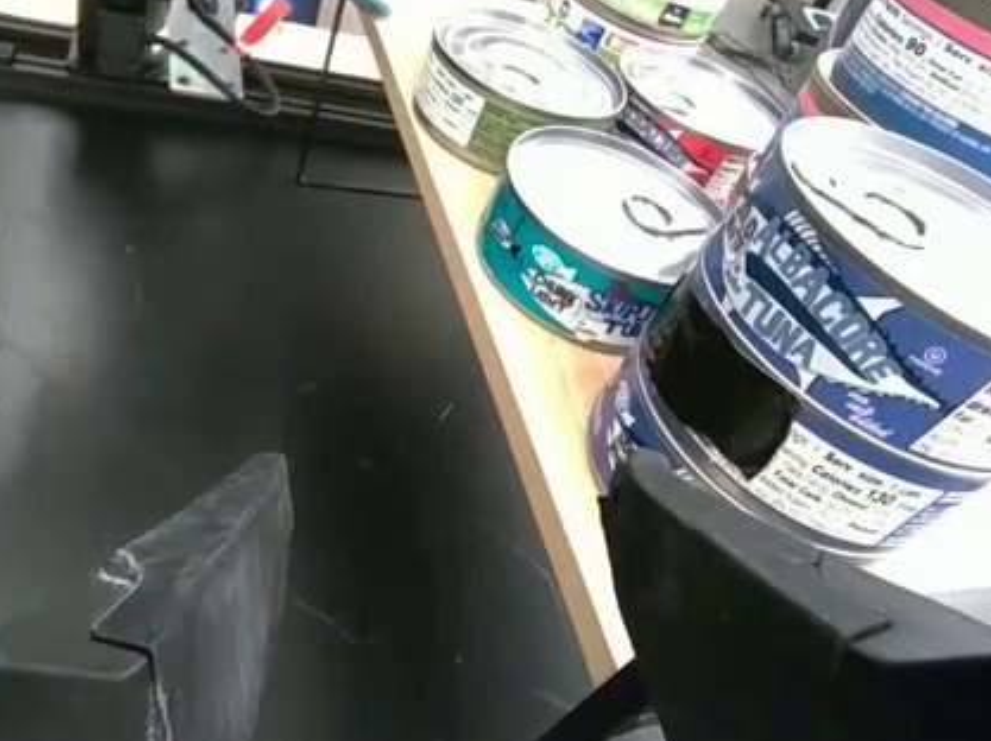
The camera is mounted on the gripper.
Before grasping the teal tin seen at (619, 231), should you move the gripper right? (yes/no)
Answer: yes
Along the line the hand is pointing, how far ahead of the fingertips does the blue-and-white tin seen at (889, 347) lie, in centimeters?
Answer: 4.0 cm along the approach axis.
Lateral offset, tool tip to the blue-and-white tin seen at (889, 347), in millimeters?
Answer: About 83 mm right, I think.
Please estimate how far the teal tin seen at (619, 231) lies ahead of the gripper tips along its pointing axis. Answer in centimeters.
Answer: 15.7 cm ahead.
